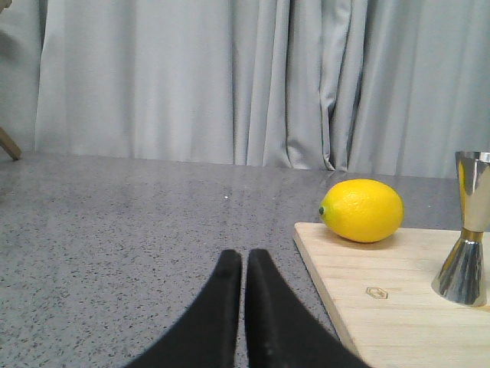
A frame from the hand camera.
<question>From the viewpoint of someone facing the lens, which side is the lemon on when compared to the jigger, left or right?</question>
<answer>right</answer>
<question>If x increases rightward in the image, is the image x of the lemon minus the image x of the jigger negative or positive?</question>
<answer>negative</answer>
